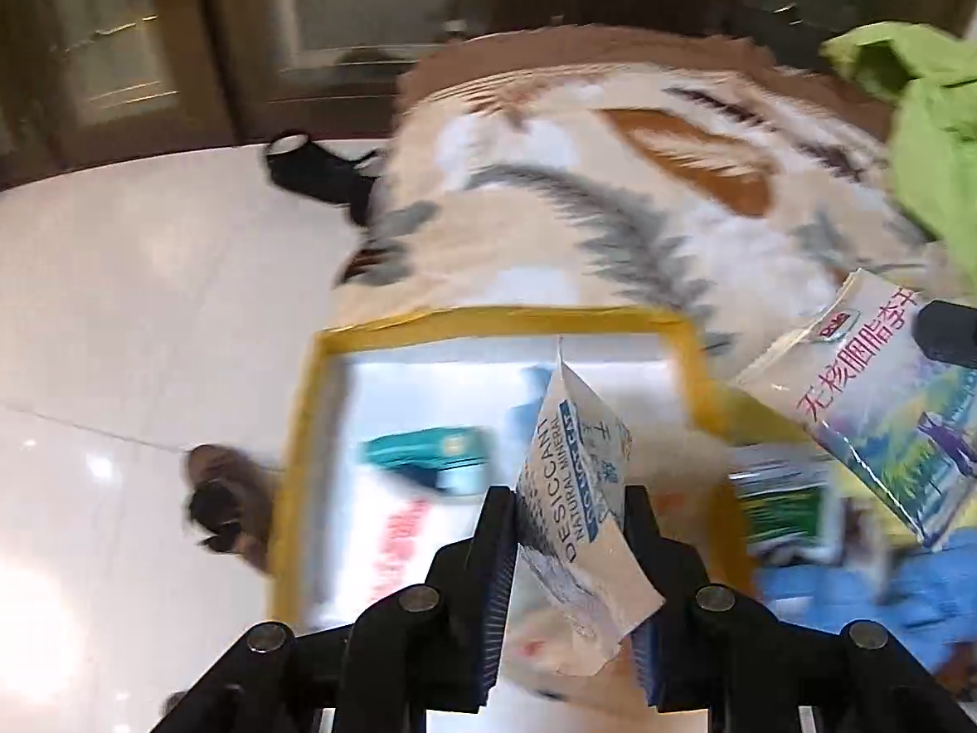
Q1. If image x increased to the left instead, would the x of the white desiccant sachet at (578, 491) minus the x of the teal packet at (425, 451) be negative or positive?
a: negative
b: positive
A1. a

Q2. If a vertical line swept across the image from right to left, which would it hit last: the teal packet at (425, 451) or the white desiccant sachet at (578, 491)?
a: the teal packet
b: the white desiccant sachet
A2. a

